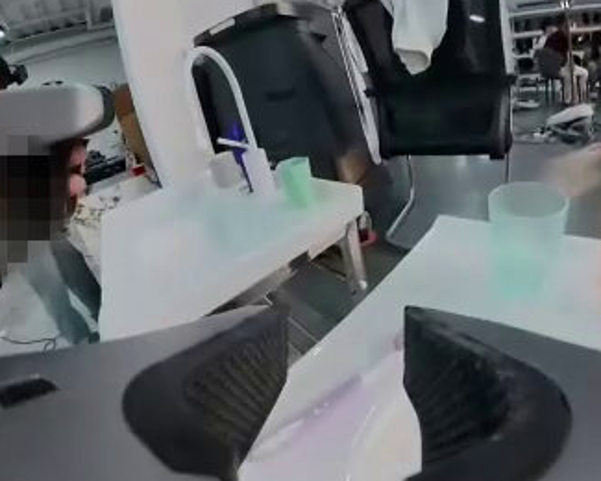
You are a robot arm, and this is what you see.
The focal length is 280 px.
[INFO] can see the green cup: true
